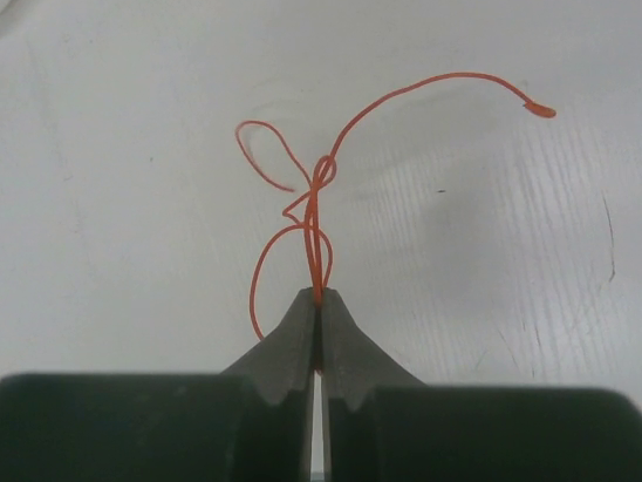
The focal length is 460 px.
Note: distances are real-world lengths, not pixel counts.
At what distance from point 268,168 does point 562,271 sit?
204 mm

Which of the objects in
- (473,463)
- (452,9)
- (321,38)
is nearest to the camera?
(473,463)

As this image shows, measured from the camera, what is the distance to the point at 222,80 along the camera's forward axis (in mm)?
329

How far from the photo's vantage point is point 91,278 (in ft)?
1.27

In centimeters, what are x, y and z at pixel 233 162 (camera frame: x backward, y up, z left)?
(-33.4, 5.8, 6.3)

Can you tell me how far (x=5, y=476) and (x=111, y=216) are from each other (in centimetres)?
37.6

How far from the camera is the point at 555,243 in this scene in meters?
0.28

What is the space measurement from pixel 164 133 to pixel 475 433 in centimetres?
35.5

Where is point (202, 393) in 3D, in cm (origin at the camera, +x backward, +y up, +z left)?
(-3.3, -1.1, 0.9)

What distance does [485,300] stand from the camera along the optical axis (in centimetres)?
29.4

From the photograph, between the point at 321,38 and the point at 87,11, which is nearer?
the point at 321,38

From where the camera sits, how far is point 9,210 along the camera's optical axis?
1.332 feet

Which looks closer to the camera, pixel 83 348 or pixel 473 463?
pixel 473 463

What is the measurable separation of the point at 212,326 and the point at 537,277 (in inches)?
9.26

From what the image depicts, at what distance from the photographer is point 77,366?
40.5 centimetres

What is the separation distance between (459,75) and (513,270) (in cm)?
12.5

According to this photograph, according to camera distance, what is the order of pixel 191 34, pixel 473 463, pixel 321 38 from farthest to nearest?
1. pixel 191 34
2. pixel 321 38
3. pixel 473 463

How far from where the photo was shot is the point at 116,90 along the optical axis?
0.36 m

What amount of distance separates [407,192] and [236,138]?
12.9 cm

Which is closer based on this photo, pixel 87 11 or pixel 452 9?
pixel 452 9

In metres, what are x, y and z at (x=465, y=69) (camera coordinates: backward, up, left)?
(-0.280, 0.105, -0.089)

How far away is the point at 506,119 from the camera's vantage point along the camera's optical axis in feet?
0.91

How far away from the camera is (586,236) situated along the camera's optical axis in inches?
10.72
